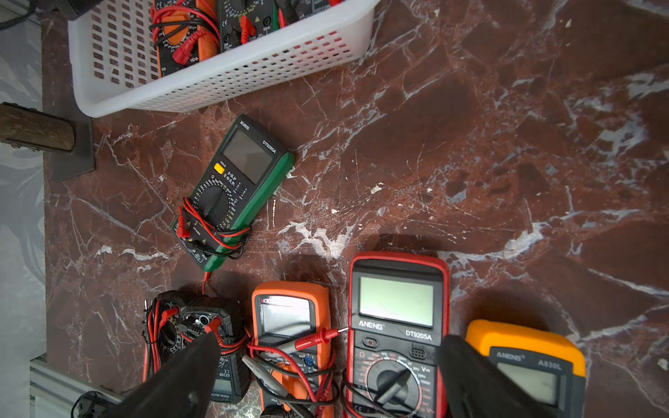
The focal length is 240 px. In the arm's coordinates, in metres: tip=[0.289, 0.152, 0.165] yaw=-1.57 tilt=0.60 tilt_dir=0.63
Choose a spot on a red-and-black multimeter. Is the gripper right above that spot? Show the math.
Red-and-black multimeter: pixel (398, 292)
Spot straight below the gripper: (379, 272)
Error right in the image ≈ 0.016 m
Error up in the image ≈ -0.015 m
Image right, in the arm's axes = (cos(yaw), sin(yaw)) = (cos(-1.57), sin(-1.57)) = (0.001, -1.000)
Image up, in the arm's axes = (-sin(yaw), cos(yaw)) = (1.000, 0.001)
Move = error right · image right + error up · image up = 0.016 · (0.001, -1.000) + (-0.015) · (1.000, 0.001) = (-0.015, -0.016) m
Target = tip + move = (0.289, 0.152) + (-0.015, -0.016) = (0.274, 0.136) m
Length of the move = √((-0.015)² + (-0.016)²) = 0.022 m
Lined up (within 0.02 m)? 0.022 ≥ 0.02, so no
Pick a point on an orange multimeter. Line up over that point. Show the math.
Orange multimeter: pixel (291, 305)
Spot straight below the gripper: (379, 272)
Error right in the image ≈ -0.084 m
Error up in the image ≈ -0.036 m
Image right, in the arm's axes = (cos(yaw), sin(yaw)) = (cos(-1.57), sin(-1.57)) = (0.001, -1.000)
Image up, in the arm's axes = (-sin(yaw), cos(yaw)) = (1.000, 0.001)
Move = error right · image right + error up · image up = -0.084 · (0.001, -1.000) + (-0.036) · (1.000, 0.001) = (-0.036, 0.084) m
Target = tip + move = (0.289, 0.152) + (-0.036, 0.084) = (0.253, 0.236) m
Length of the move = √((-0.036)² + 0.084²) = 0.091 m
Lined up already (within 0.02 m)? 0.091 ≥ 0.02, so no
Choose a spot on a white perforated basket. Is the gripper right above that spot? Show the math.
White perforated basket: pixel (112, 54)
Spot straight below the gripper: (379, 272)
Error right in the image ≈ -0.313 m
Error up in the image ≈ 0.228 m
Image right, in the arm's axes = (cos(yaw), sin(yaw)) = (cos(-1.57), sin(-1.57)) = (0.001, -1.000)
Image up, in the arm's axes = (-sin(yaw), cos(yaw)) = (1.000, 0.001)
Move = error right · image right + error up · image up = -0.313 · (0.001, -1.000) + 0.228 · (1.000, 0.001) = (0.228, 0.313) m
Target = tip + move = (0.289, 0.152) + (0.228, 0.313) = (0.517, 0.465) m
Length of the move = √(0.228² + 0.313²) = 0.387 m
Lined up (within 0.02 m)? 0.387 ≥ 0.02, so no
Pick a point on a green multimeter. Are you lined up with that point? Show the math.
Green multimeter: pixel (252, 163)
Spot straight below the gripper: (379, 272)
Error right in the image ≈ -0.145 m
Error up in the image ≈ 0.102 m
Image right, in the arm's axes = (cos(yaw), sin(yaw)) = (cos(-1.57), sin(-1.57)) = (0.001, -1.000)
Image up, in the arm's axes = (-sin(yaw), cos(yaw)) = (1.000, 0.001)
Move = error right · image right + error up · image up = -0.145 · (0.001, -1.000) + 0.102 · (1.000, 0.001) = (0.102, 0.145) m
Target = tip + move = (0.289, 0.152) + (0.102, 0.145) = (0.391, 0.297) m
Length of the move = √(0.102² + 0.145²) = 0.177 m
Lined up (within 0.02 m)? 0.177 ≥ 0.02, so no
